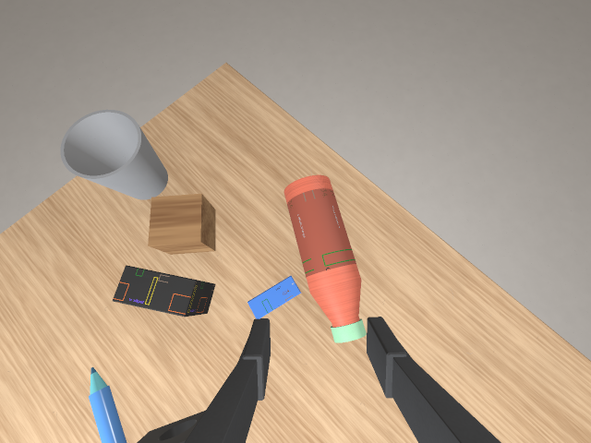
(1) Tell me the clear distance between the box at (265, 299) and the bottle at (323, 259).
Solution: ~0.010 m
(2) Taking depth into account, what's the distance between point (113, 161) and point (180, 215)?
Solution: ~0.114 m
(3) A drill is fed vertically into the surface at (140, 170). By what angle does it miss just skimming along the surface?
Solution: ~8°
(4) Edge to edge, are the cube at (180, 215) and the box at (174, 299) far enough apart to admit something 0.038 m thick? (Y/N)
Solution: N
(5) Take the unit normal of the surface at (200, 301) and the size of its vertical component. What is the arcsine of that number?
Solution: ~0°
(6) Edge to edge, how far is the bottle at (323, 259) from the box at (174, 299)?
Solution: ~0.092 m
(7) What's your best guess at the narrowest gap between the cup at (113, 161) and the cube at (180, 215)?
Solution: ~0.022 m
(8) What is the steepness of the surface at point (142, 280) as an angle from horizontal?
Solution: ~0°
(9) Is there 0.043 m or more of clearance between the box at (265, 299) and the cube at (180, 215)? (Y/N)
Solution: Y
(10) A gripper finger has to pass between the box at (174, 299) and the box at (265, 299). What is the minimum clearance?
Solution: ~0.039 m
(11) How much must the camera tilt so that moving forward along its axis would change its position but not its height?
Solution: ~74°
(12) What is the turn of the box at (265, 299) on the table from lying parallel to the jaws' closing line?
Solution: ~30°
